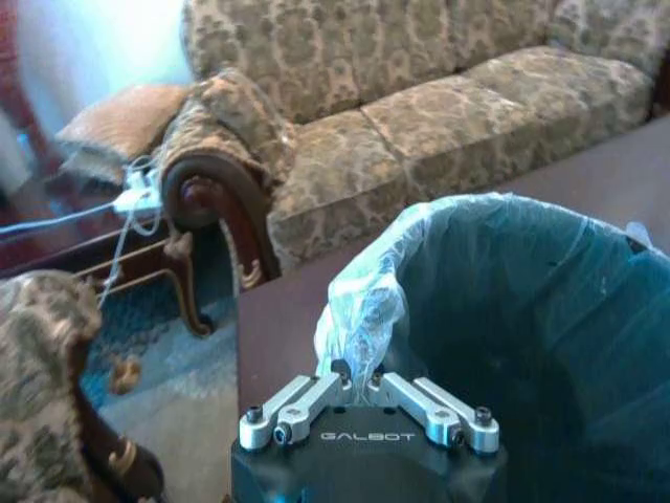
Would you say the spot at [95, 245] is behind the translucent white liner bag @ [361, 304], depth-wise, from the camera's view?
Yes.

